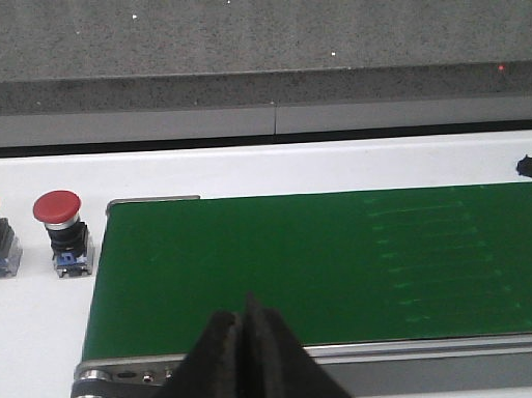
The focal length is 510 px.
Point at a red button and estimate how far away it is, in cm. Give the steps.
Pixel: (56, 206)
Opposite edges: (33, 207), (79, 207)
Size in pixels = 79 − 33 = 46 px
Real size ≈ 3.7 cm
Depth = focal length × real size ÷ size in pixels = 510 × 3.7 ÷ 46 = 41.0 cm
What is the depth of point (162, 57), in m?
0.560
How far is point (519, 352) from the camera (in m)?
0.344
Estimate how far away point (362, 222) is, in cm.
41.2
